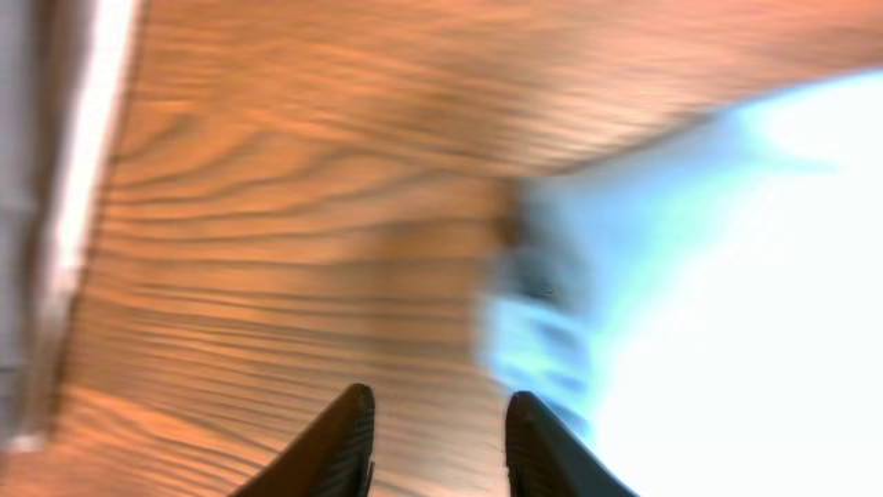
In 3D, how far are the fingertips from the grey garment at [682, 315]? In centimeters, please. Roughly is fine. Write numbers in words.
ten centimetres
